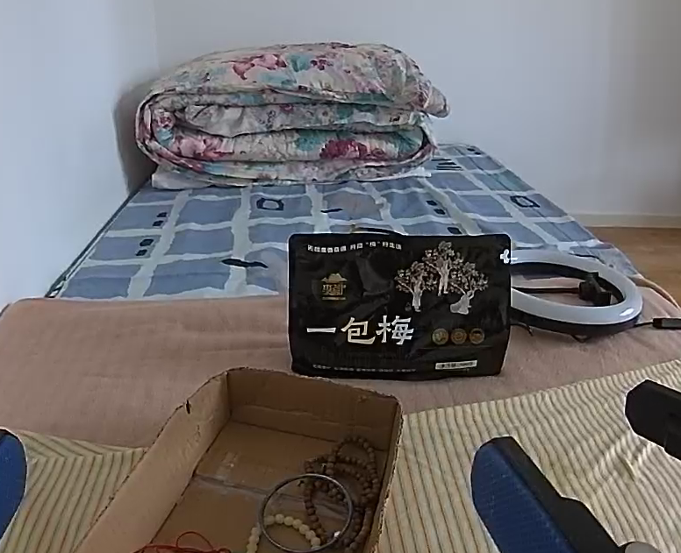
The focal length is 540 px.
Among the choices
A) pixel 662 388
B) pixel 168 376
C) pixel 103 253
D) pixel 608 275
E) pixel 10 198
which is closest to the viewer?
pixel 662 388

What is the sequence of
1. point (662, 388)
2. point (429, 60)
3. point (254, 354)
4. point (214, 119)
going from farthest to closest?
point (429, 60) → point (214, 119) → point (254, 354) → point (662, 388)

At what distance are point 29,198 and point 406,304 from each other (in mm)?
585

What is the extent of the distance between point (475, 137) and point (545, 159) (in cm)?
29.3

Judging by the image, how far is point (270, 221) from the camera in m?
1.04

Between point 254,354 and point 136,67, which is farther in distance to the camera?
point 136,67

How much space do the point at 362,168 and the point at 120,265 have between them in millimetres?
660

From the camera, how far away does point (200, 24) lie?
1524 millimetres

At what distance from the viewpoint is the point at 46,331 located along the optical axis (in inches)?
24.09

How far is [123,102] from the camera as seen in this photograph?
1206mm

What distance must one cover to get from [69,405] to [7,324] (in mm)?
201

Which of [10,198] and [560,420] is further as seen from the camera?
[10,198]

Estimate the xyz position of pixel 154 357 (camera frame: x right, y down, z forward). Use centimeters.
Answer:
(-21.3, 9.3, 59.2)

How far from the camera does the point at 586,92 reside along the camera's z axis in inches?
68.57

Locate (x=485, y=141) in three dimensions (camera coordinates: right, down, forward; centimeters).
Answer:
(51.3, -46.1, 179.3)

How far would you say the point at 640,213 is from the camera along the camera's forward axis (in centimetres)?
196.7

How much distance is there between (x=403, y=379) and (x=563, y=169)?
1585mm

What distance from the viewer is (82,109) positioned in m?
0.94

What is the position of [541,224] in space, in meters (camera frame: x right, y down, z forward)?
(0.425, -0.107, 1.078)

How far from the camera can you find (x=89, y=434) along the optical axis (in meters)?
0.47

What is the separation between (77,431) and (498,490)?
47.2cm

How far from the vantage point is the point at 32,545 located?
0.33 meters

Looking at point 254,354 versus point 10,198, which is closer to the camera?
point 254,354
